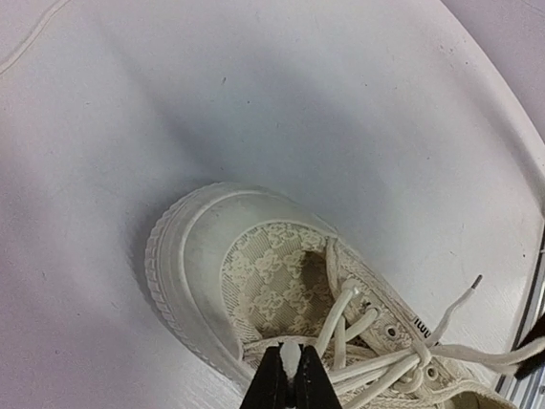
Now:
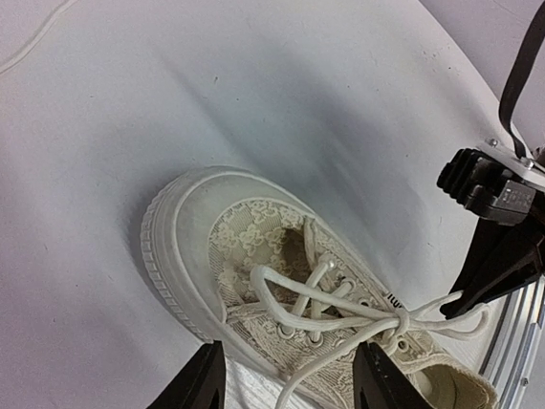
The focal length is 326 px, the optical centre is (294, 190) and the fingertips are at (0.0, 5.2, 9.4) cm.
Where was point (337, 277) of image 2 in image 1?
[361, 304]
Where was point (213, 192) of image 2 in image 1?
[225, 216]
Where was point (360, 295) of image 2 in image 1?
[387, 322]
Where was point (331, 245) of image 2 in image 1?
[354, 268]
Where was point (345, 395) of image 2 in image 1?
out of view
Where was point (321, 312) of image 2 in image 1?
[346, 342]
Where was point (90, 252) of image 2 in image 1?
[91, 278]
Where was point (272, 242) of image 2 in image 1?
[290, 266]
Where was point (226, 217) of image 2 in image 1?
[240, 244]
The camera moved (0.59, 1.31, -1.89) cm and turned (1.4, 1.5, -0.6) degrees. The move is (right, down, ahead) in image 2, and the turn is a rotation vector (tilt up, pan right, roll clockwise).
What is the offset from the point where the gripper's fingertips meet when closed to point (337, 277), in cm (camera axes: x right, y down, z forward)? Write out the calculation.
Same point in image 1: (361, 304)
Lens distortion: too large to triangulate
Depth by eye ~ 16.9 cm
Right of the camera = (x - centre x) * depth / focal length = (337 - 294) * 16.9 / 326 = 2.2 cm
Down from the camera = (y - centre y) * depth / focal length = (277 - 190) * 16.9 / 326 = 4.5 cm
Offset = (right, down, depth) - fingertips = (2.2, 4.5, 16.9) - (0.0, 5.2, 9.4) = (2.2, -0.7, 7.5) cm
Would the fingertips close on that exact spot? no
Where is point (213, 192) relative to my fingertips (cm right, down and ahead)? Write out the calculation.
Same point in image 1: (225, 216)
Lens distortion: small
With the camera's turn undone = (225, 216) rotated by (-1.4, -1.5, 0.6) degrees = (216, 223)
Parallax in y = 223 - 192 = 31 px
Pixels from centre = 223 - 190 = 33 px
Depth = (focal length * move down - pixels from centre * move ahead) / parallax = (326 * 1.31 - 33 * (-1.89)) / 31 = (427.06 - (-62.37)) / 31 = 489.43 / 31 = 15.8 cm
Right of the camera = (x - centre x) * depth / focal length = (213 - 294) * 15.8 / 326 = -3.9 cm
Down from the camera = (y - centre y) * depth / focal length = (192 - 190) * 15.8 / 326 = 0.1 cm
Offset = (right, down, depth) - fingertips = (-3.9, 0.1, 15.8) - (0.0, 5.2, 9.4) = (-3.9, -5.1, 6.4) cm
Would the fingertips close on that exact spot? no
